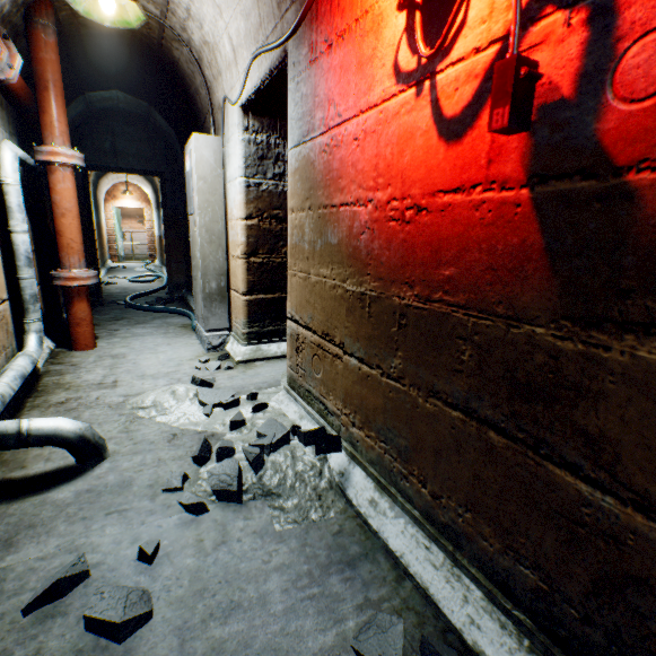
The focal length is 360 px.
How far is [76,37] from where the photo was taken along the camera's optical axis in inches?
138

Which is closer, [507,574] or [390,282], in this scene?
[507,574]

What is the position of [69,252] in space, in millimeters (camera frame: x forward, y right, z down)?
(3228, -2365, -692)

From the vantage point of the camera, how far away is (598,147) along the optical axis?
72 cm

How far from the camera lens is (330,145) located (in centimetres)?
163

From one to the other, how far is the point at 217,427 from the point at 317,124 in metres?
1.74

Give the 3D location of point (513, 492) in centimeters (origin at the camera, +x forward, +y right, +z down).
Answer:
(97, 48, 43)

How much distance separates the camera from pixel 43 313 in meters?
3.55

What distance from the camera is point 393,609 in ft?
3.76

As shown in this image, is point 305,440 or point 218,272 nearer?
point 305,440

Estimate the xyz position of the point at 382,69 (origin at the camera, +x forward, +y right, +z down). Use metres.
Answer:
(1.27, 0.19, -0.91)

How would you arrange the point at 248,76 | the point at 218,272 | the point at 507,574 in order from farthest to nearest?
the point at 218,272 → the point at 248,76 → the point at 507,574

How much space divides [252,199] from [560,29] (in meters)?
2.62

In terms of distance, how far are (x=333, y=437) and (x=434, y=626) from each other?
0.75 metres

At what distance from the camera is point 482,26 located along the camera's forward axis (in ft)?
3.02

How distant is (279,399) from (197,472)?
0.76m

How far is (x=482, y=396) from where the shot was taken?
3.36 feet

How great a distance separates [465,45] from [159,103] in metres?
5.34

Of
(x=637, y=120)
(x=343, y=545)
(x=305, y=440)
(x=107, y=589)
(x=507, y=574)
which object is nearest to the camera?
(x=637, y=120)

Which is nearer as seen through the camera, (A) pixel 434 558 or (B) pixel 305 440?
(A) pixel 434 558

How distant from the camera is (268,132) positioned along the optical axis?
3.01 metres

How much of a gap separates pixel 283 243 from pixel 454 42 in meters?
2.42

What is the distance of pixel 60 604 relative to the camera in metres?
1.11
